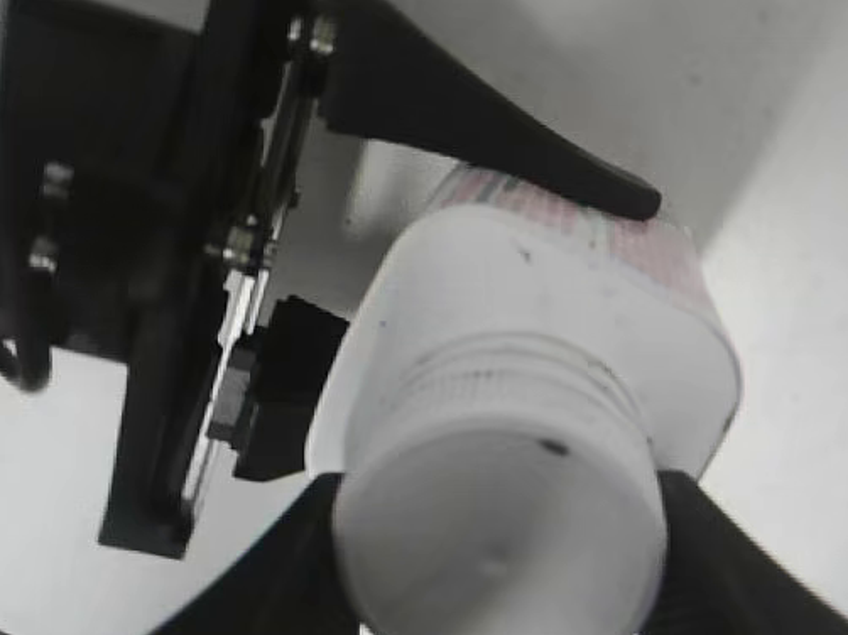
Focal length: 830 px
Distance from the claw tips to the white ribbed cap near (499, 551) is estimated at 28 mm.
